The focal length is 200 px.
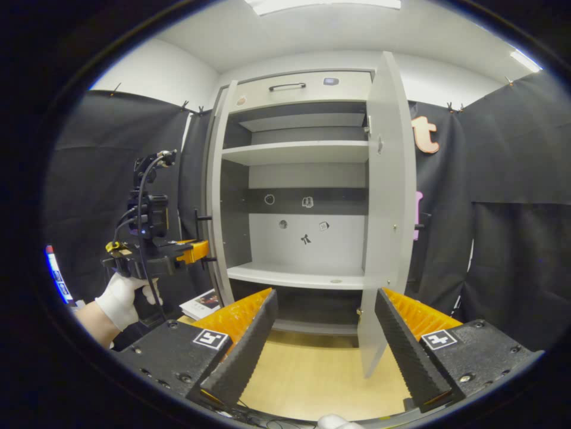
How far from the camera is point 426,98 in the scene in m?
0.812

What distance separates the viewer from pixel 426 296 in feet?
2.923

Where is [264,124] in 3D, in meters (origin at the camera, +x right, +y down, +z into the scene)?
(-0.106, -0.424, 0.724)

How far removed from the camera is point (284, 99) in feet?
1.616

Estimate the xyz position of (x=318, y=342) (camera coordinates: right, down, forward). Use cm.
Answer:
(10.6, 61.3, 63.3)

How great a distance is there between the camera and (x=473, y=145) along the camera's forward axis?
65.8 centimetres

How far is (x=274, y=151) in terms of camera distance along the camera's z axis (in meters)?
0.561

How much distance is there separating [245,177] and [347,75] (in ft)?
2.121

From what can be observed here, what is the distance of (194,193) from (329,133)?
2.891 ft

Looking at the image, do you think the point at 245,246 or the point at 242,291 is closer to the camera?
the point at 242,291

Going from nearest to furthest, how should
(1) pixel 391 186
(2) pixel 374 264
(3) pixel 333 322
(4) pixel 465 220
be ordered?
(1) pixel 391 186 < (2) pixel 374 264 < (3) pixel 333 322 < (4) pixel 465 220

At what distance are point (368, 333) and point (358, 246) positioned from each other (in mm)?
498

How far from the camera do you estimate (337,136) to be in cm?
74.3

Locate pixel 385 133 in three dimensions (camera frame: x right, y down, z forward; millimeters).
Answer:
(172, -169, 282)

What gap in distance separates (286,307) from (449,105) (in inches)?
70.08

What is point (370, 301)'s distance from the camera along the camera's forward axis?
0.380 metres

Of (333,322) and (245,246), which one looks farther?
(245,246)

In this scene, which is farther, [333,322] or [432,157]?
[432,157]

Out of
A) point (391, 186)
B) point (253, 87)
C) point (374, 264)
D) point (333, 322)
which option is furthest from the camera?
point (333, 322)

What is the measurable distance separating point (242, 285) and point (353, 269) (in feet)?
1.566

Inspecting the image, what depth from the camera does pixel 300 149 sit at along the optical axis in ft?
1.740

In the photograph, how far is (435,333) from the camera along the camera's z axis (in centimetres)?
5.3

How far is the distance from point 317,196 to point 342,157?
259mm
